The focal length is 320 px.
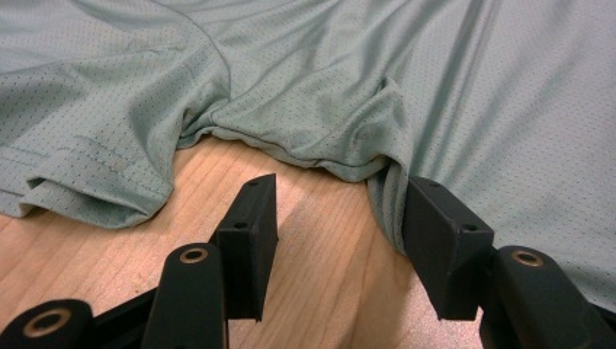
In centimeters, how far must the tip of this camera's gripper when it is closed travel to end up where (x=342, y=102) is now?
2.7

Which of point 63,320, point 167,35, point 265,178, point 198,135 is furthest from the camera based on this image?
point 167,35

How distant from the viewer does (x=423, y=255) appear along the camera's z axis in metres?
0.078

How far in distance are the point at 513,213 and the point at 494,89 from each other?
0.196 ft

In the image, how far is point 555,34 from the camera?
6.25 inches

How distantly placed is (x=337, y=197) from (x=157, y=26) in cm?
13.6

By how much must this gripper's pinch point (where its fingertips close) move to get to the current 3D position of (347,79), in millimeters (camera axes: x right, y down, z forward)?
(12, -35, 22)

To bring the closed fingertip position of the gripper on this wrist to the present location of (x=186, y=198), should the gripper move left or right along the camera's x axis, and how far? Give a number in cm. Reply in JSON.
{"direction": "left", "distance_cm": 4.9}

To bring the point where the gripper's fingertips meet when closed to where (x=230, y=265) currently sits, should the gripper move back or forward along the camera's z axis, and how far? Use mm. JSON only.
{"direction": "back", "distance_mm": 40}

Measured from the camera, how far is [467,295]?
68mm

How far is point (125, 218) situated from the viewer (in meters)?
0.107

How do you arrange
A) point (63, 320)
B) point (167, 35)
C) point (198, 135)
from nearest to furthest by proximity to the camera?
point (63, 320) < point (198, 135) < point (167, 35)

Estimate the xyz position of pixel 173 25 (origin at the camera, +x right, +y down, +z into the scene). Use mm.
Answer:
(-69, -77, 161)

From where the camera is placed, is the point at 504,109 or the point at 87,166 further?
the point at 504,109

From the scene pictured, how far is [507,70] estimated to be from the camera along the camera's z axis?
139mm

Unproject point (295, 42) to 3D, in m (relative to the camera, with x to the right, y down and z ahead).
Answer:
(-0.006, -0.066, 0.157)

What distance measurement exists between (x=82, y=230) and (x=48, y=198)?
1.7cm

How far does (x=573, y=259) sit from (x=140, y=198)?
0.437 feet

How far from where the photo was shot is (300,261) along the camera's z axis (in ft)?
0.333

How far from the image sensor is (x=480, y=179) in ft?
0.337

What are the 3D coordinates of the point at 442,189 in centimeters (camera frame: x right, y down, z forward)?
(3.5, 0.4, 8.3)

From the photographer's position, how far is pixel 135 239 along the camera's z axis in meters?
0.106

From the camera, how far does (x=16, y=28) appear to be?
0.533 ft

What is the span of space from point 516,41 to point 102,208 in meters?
0.192

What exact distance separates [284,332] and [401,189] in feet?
0.174

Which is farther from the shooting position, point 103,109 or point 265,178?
point 103,109

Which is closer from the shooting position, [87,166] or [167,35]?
[87,166]
